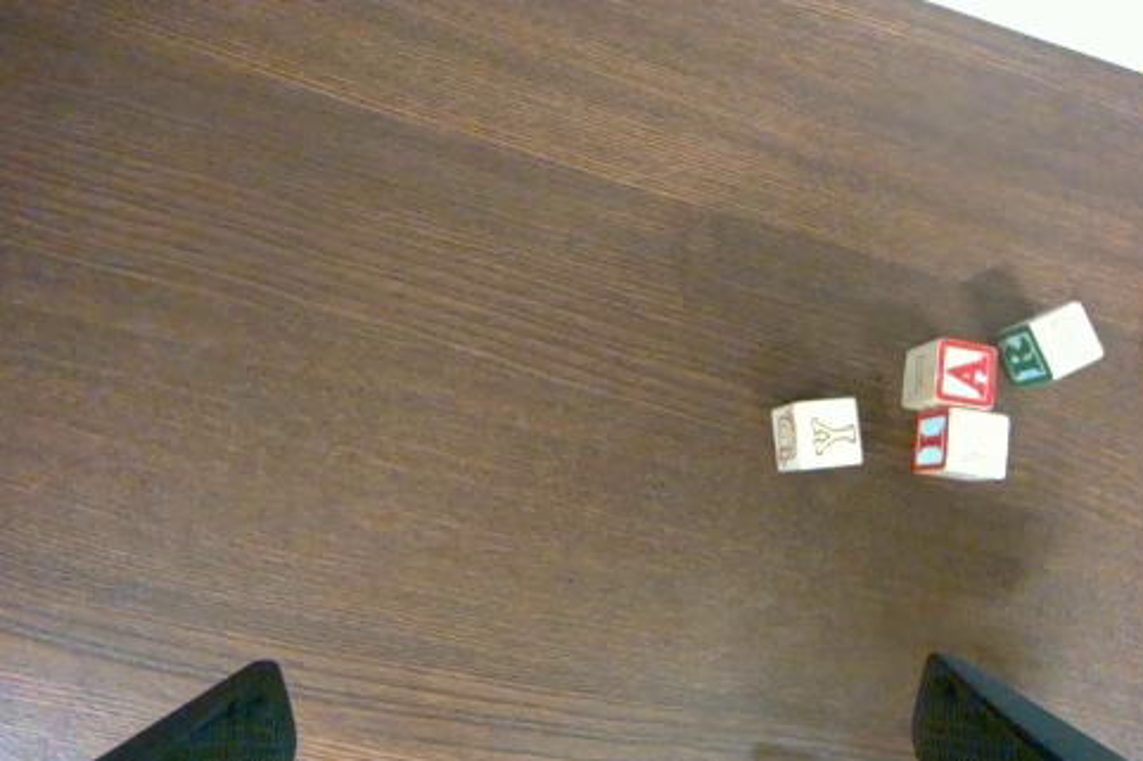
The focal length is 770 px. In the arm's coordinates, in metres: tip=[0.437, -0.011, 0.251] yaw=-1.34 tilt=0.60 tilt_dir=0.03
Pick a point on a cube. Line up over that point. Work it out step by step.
Cube: at (1051, 344)
Going straight down, the gripper lands at: (526, 574)
Error right in the image: about 0.246 m
Error up in the image: about 0.110 m
Image right, in the arm's axes = (cos(yaw), sin(yaw)) = (cos(-1.34), sin(-1.34)) = (0.229, -0.973)
Image up, in the arm's axes = (-sin(yaw), cos(yaw)) = (0.973, 0.229)
Move = error right * image right + error up * image up = 0.246 * (0.229, -0.973) + 0.110 * (0.973, 0.229) = (0.163, -0.214) m
Goal = tip + move = (0.437, -0.011) + (0.163, -0.214) = (0.600, -0.225) m
Distance to move = sqrt(0.163^2 + (-0.214)^2) = 0.269 m
Lined up before moving (within 0.02 m)? 0.269 >= 0.02, so no
